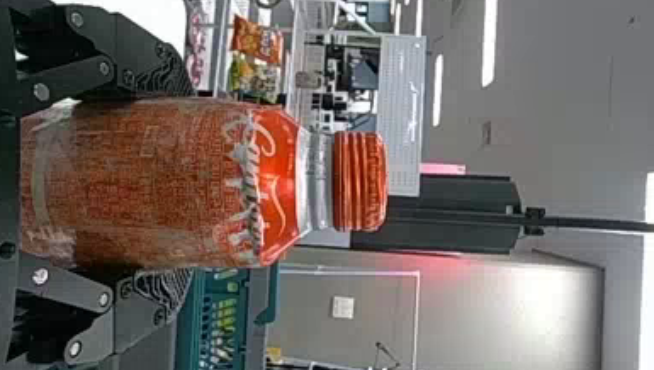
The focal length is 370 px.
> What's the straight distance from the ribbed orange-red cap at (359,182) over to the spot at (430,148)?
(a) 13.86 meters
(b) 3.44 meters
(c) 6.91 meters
c
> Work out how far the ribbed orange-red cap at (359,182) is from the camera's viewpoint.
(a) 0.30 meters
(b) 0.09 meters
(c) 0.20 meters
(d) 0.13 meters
d
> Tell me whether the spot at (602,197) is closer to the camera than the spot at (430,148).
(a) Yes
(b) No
a
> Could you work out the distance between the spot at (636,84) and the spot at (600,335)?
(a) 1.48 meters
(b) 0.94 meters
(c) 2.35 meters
a
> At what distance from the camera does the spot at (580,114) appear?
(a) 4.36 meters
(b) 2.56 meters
b
